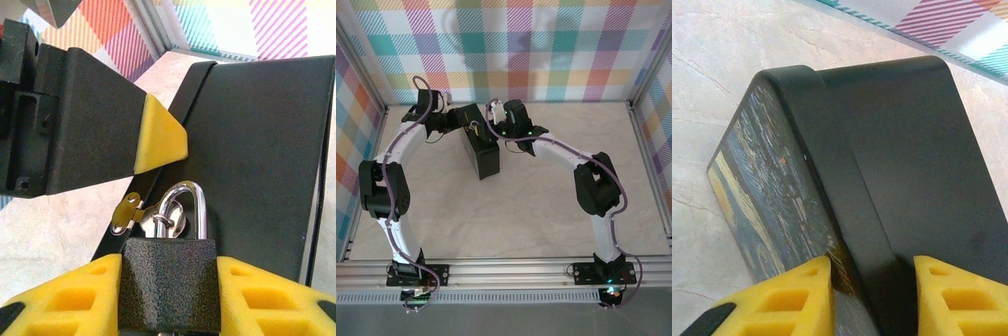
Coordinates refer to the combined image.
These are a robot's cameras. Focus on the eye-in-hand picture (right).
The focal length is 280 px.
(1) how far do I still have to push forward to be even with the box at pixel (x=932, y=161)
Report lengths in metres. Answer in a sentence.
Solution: To be level with the box at pixel (x=932, y=161), the gripper must still advance 0.028 m.
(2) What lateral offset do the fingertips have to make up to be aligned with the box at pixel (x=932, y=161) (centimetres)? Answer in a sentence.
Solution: The left/right displacement of the box at pixel (x=932, y=161) relative to the tool tip is 2.2 cm right.
